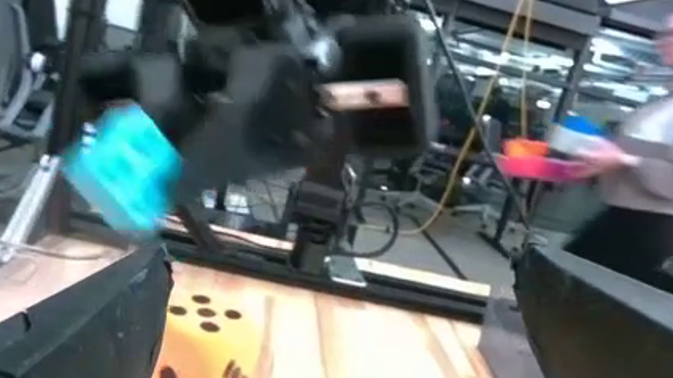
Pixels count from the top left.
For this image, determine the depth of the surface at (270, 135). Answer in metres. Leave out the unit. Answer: 0.22
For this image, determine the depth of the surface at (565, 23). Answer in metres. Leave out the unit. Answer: 4.84
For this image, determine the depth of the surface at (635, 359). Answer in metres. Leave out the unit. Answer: 0.08
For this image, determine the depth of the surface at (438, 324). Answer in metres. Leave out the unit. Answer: 0.73
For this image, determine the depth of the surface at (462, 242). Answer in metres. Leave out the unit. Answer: 4.42
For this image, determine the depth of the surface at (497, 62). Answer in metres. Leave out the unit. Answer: 4.86
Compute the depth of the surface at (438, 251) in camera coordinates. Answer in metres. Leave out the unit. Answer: 3.97
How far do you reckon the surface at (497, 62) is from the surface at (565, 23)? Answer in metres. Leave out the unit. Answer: 0.71
